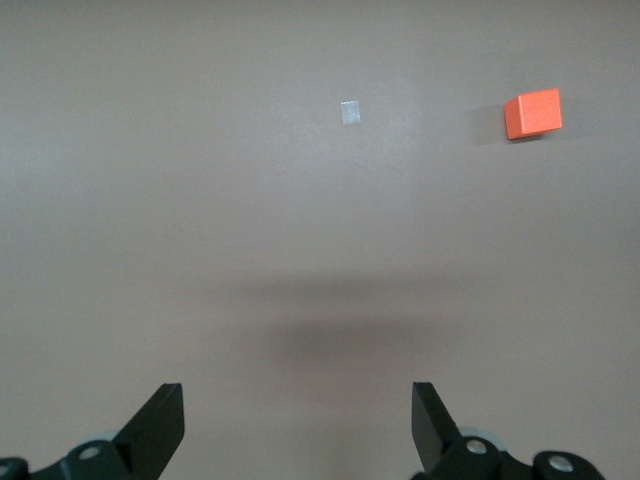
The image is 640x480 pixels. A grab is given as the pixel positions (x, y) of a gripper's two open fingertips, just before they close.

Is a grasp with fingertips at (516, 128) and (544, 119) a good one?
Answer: No

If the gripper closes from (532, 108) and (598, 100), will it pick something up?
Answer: No

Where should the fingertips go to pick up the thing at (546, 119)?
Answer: [[496, 122], [562, 112]]

